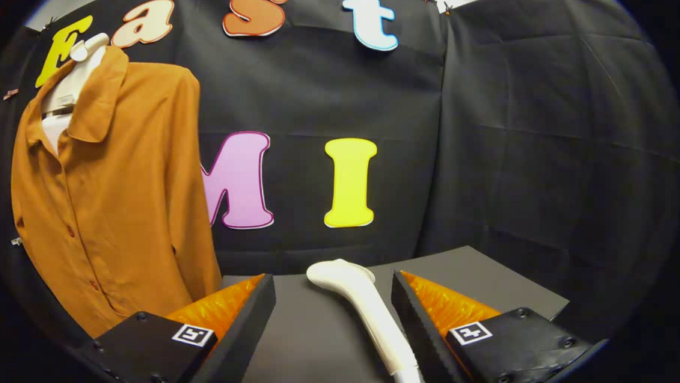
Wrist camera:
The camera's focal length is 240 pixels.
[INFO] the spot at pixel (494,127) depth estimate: 73.2 cm
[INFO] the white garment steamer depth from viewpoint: 25.4 cm
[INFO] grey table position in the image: (300,352)
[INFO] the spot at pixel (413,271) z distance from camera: 41.7 cm
